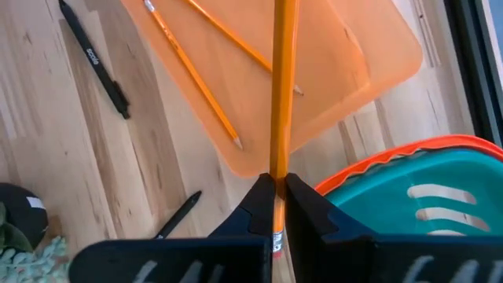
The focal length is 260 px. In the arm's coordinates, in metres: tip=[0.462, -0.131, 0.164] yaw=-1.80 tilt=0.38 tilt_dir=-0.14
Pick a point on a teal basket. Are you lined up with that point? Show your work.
Teal basket: at (430, 192)
Spot straight below the gripper: (272, 162)
Error right in the image ~ 0.170 m
Error up in the image ~ -0.031 m
Image right, in the arm's axes = (cos(yaw), sin(yaw)) = (cos(-1.80), sin(-1.80)) = (-0.227, -0.974)
Image up, in the arm's axes = (-sin(yaw), cos(yaw)) = (0.974, -0.227)
Move = error right * image right + error up * image up = 0.170 * (-0.227, -0.974) + (-0.031) * (0.974, -0.227) = (-0.069, -0.159) m
New position = tip + move = (0.462, -0.131) + (-0.069, -0.159) = (0.393, -0.290) m
Length of the move = sqrt((-0.069)**2 + (-0.159)**2) = 0.173 m
Lined up (within 0.02 m)? 0.173 >= 0.02, so no
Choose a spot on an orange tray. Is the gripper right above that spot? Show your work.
Orange tray: at (358, 49)
Spot straight below the gripper: (272, 162)
Error right in the image ~ 0.089 m
Error up in the image ~ 0.117 m
Image right, in the arm's axes = (cos(yaw), sin(yaw)) = (cos(-1.80), sin(-1.80)) = (-0.227, -0.974)
Image up, in the arm's axes = (-sin(yaw), cos(yaw)) = (0.974, -0.227)
Move = error right * image right + error up * image up = 0.089 * (-0.227, -0.974) + 0.117 * (0.974, -0.227) = (0.094, -0.113) m
New position = tip + move = (0.462, -0.131) + (0.094, -0.113) = (0.556, -0.244) m
Length of the move = sqrt(0.094**2 + (-0.113)**2) = 0.147 m
Lined up (within 0.02 m)? 0.147 >= 0.02, so no
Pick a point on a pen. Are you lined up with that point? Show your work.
Pen: at (111, 85)
Spot straight below the gripper: (272, 162)
Error right in the image ~ -0.169 m
Error up in the image ~ 0.081 m
Image right, in the arm's axes = (cos(yaw), sin(yaw)) = (cos(-1.80), sin(-1.80)) = (-0.227, -0.974)
Image up, in the arm's axes = (-sin(yaw), cos(yaw)) = (0.974, -0.227)
Move = error right * image right + error up * image up = -0.169 * (-0.227, -0.974) + 0.081 * (0.974, -0.227) = (0.117, 0.146) m
New position = tip + move = (0.462, -0.131) + (0.117, 0.146) = (0.579, 0.015) m
Length of the move = sqrt(0.117**2 + 0.146**2) = 0.187 m
Lined up (within 0.02 m)? 0.187 >= 0.02, so no
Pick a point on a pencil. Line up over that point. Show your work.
Pencil: at (161, 23)
Spot straight below the gripper: (272, 162)
Error right in the image ~ -0.116 m
Error up in the image ~ 0.144 m
Image right, in the arm's axes = (cos(yaw), sin(yaw)) = (cos(-1.80), sin(-1.80)) = (-0.227, -0.974)
Image up, in the arm's axes = (-sin(yaw), cos(yaw)) = (0.974, -0.227)
Move = error right * image right + error up * image up = -0.116 * (-0.227, -0.974) + 0.144 * (0.974, -0.227) = (0.167, 0.080) m
New position = tip + move = (0.462, -0.131) + (0.167, 0.080) = (0.629, -0.051) m
Length of the move = sqrt(0.167**2 + 0.080**2) = 0.185 m
Lined up before the move (within 0.02 m)? 0.185 >= 0.02, so no
